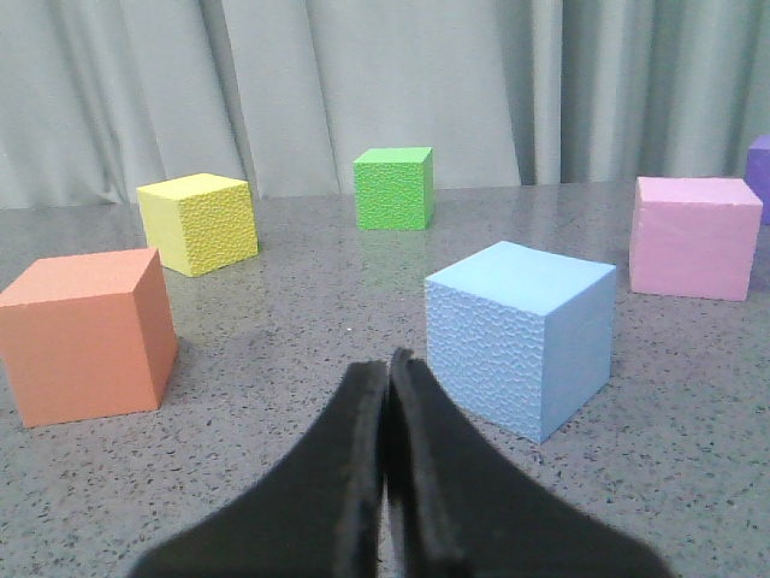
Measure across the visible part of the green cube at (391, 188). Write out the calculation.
Physical size ≈ 6.7 cm
Edge pixels: (357, 190), (432, 187)
Apparent size = √((432 - 357)² + (190 - 187)²) = 75 px
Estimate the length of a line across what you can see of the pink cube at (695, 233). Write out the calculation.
Physical size ≈ 7.8 cm
Edge pixels: (690, 297), (700, 178)
Apparent size = √((700 - 690)² + (297 - 178)²) = 119 px
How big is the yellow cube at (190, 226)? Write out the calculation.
Physical size ≈ 8.3 cm
Edge pixels: (147, 236), (253, 212)
Apparent size = √((253 - 147)² + (236 - 212)²) = 109 px
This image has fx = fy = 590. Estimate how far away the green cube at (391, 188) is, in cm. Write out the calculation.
Distance = focal length × physical size / apparent size = 590 × 6.7 / 75 = 52.7 cm
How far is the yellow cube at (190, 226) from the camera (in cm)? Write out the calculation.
Distance = focal length × physical size / apparent size = 590 × 8.3 / 109 = 44.9 cm
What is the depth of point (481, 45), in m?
0.584
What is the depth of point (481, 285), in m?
0.250
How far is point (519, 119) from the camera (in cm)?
63.1
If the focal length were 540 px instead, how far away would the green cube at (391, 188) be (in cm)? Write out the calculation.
Distance = focal length × physical size / apparent size = 540 × 6.7 / 75 = 48.2 cm
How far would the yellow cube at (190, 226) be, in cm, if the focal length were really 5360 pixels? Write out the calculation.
Distance = focal length × physical size / apparent size = 5360 × 8.3 / 109 = 408.1 cm
